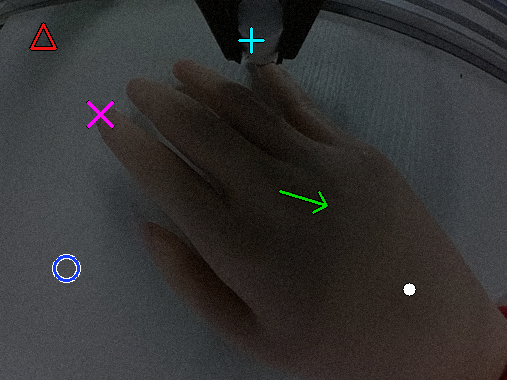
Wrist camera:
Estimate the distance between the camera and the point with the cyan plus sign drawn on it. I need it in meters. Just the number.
0.073
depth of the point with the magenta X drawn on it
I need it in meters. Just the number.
0.102
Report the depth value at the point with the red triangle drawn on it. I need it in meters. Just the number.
0.148
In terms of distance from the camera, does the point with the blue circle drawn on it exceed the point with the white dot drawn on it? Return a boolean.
True
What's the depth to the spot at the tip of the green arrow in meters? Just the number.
0.077
